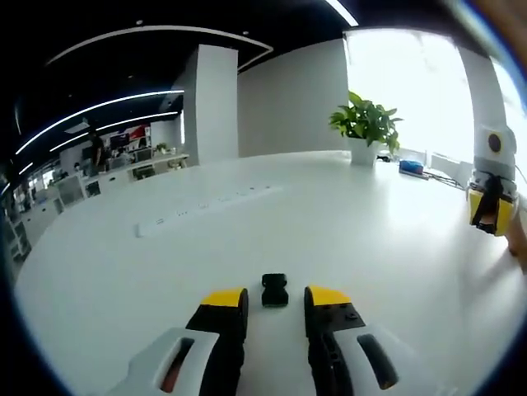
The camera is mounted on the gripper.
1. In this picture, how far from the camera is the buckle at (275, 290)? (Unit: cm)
12.4 centimeters or so.
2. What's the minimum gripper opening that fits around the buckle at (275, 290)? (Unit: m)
0.017 meters, roughly.
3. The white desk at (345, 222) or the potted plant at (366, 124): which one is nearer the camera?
The white desk is in front.
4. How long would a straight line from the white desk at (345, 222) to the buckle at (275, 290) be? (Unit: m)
~0.163 meters
